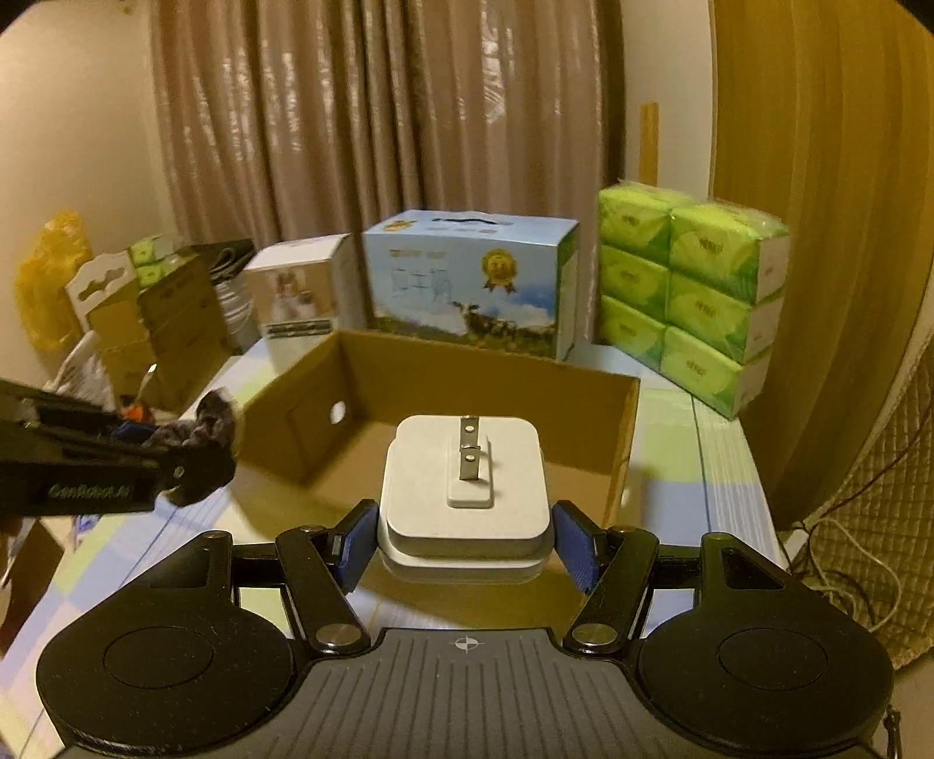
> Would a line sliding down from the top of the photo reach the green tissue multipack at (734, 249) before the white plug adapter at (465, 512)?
yes
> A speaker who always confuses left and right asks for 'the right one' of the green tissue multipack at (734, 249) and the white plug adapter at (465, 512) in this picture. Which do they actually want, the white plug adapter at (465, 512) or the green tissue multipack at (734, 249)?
the white plug adapter
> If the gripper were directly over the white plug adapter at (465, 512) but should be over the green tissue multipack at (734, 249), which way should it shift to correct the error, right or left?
right
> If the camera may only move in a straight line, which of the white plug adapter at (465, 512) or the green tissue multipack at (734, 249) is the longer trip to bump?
the green tissue multipack
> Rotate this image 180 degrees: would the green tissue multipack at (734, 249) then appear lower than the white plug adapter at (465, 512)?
yes
